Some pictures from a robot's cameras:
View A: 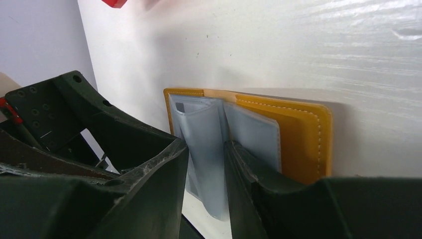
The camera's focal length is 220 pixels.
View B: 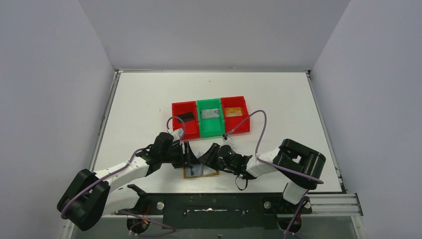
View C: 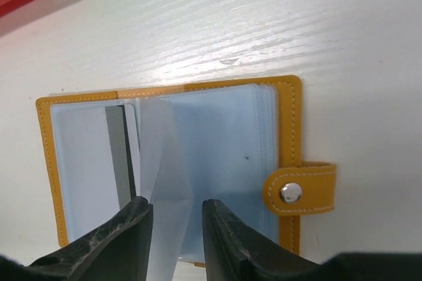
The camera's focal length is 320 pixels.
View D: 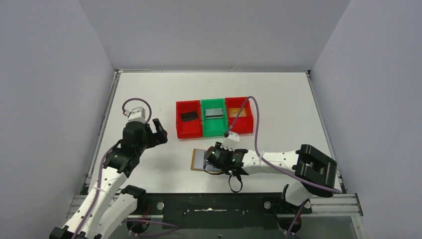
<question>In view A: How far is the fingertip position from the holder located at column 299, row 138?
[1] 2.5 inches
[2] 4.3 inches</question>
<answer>[1] 2.5 inches</answer>
